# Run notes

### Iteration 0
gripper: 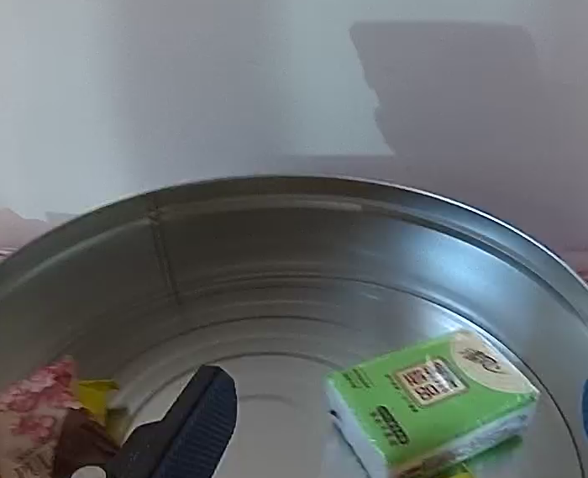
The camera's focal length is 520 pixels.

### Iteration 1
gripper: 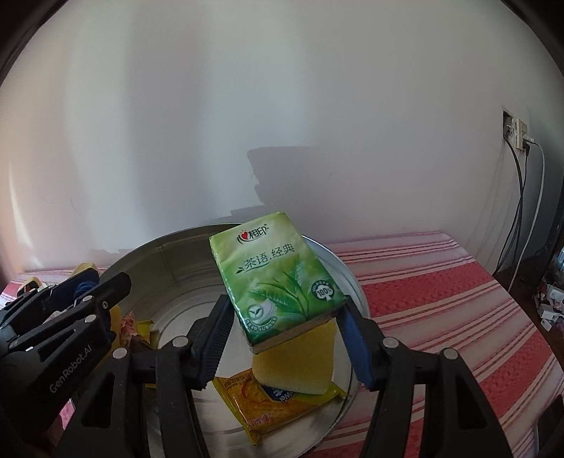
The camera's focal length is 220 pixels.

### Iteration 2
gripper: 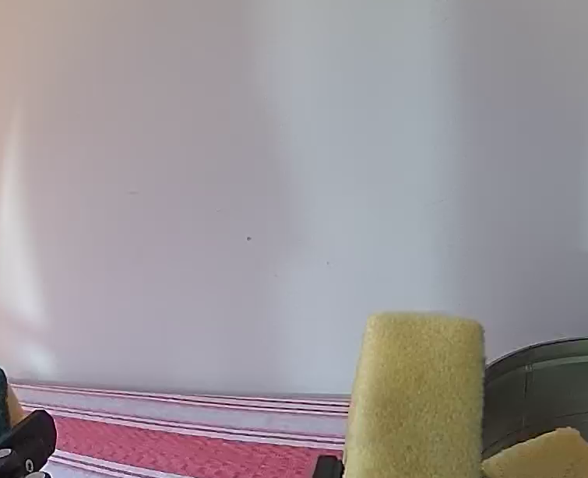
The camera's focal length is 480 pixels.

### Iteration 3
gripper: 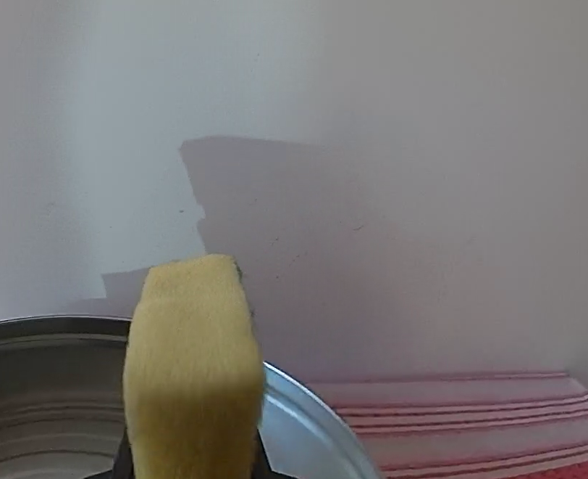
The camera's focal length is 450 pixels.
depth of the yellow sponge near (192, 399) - 7.3 centimeters
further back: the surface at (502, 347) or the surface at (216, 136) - The surface at (502, 347)
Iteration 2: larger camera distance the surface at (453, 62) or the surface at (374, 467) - The surface at (453, 62)
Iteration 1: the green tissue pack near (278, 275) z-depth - 11.1 centimeters
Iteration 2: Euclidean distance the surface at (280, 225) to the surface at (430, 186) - 10.9 centimeters
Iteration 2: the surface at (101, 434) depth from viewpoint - 32.6 centimeters
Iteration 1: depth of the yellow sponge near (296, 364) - 12.0 centimeters
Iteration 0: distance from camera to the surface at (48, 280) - 23.9 centimeters
